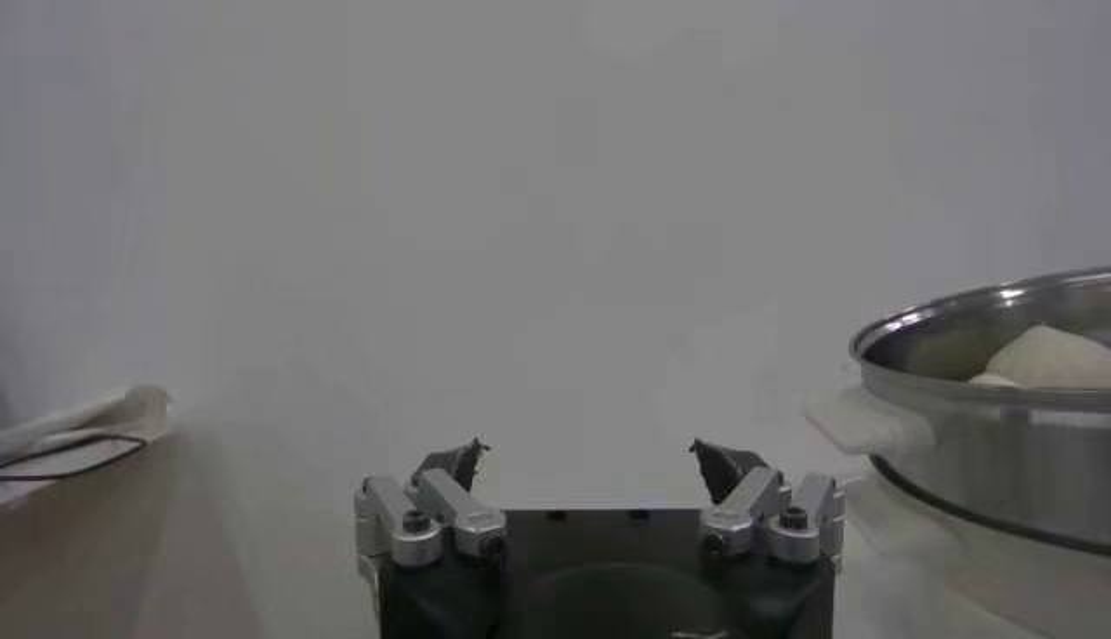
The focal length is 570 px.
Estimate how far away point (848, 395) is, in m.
0.366
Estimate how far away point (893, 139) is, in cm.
61.5
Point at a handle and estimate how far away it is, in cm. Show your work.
Location: (865, 424)
Endpoints: (805, 418), (927, 423)
Size in the image = √((927 - 805)² + (423 - 418)²) = 122 px
Real size ≈ 6.9 cm
Distance from the camera = focal length · real size / size in the image = 570 · 6.9 / 122 = 32.2 cm
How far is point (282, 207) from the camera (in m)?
0.608
